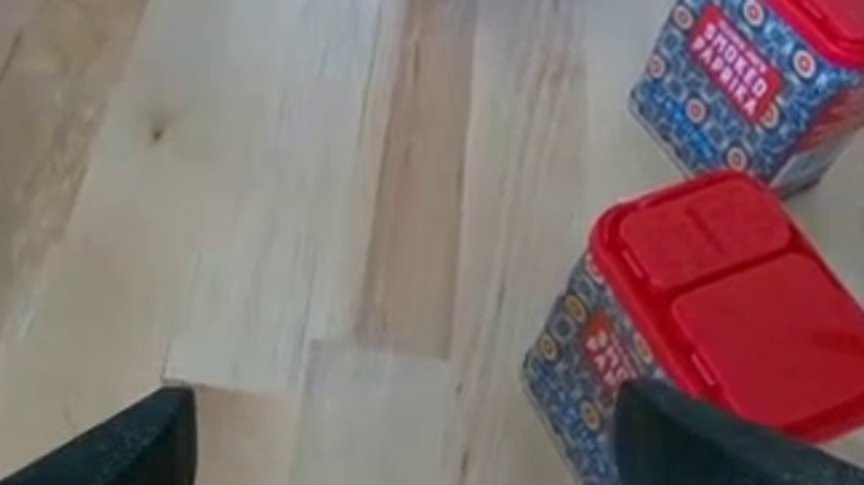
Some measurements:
Compute the real length of the red lid at 772,347.
Answer:
Measured end to end, the red lid at 772,347 is approximately 6.5 cm.
Does the red lid at 772,347 or the red paprika tin at 812,14 sit farther from the camera?
Answer:
Out of the red lid at 772,347 and the red paprika tin at 812,14, the one further from the camera is the red paprika tin.
